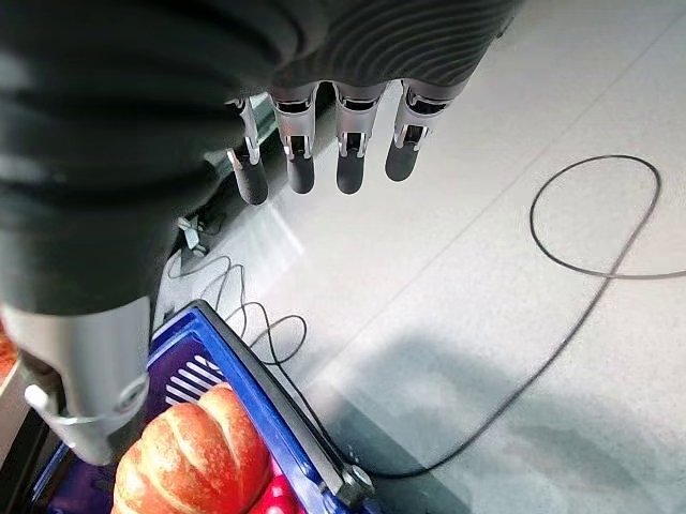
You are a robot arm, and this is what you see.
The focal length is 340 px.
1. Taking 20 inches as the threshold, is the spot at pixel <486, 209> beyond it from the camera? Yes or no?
yes
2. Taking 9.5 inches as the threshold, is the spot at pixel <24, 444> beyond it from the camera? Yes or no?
yes
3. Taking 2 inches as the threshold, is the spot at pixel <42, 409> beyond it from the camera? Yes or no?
yes
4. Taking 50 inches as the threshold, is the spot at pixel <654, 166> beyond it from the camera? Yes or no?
no
